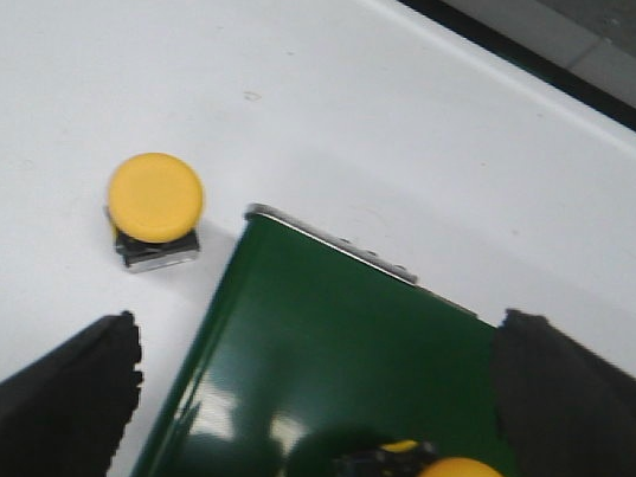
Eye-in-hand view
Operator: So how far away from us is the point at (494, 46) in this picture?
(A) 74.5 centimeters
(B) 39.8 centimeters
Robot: B
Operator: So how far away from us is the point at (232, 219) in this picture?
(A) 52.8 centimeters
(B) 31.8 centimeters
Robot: B
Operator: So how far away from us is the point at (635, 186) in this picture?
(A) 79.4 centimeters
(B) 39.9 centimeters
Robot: B
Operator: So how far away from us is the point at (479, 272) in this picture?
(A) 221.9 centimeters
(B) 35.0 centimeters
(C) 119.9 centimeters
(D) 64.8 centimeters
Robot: B
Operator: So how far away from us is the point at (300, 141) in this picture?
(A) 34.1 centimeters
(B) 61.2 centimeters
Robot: A
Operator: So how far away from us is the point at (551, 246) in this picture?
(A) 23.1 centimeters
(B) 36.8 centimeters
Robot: B
